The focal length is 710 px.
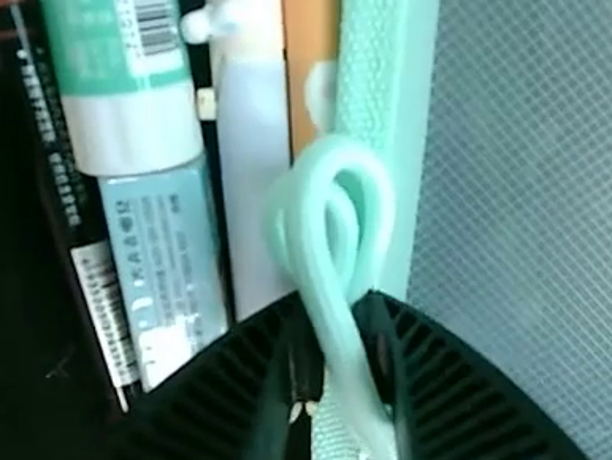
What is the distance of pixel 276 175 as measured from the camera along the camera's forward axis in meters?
0.14

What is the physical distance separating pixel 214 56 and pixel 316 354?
2.29 inches

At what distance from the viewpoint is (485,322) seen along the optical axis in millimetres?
168

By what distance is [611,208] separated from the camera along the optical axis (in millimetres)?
154

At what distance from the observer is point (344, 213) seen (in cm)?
13.1

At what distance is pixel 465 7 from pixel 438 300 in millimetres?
67

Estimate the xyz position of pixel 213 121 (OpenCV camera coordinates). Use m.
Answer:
(-0.019, -0.022, 0.147)

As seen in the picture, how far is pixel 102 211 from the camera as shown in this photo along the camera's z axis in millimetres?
143

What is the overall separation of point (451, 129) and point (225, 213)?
51 mm

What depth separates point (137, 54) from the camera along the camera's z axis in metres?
0.13

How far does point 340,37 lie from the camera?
0.443 feet

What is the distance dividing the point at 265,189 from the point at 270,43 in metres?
0.03

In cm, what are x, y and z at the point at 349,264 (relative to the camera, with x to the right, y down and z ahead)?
(0.8, 0.6, 13.5)

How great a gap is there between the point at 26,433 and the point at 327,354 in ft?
0.27

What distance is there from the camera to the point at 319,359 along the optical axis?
13.0 cm

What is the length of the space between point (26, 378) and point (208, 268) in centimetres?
5.1

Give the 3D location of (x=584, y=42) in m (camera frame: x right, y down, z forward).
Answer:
(0.057, -0.039, 0.142)

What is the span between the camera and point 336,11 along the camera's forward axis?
13.3 centimetres
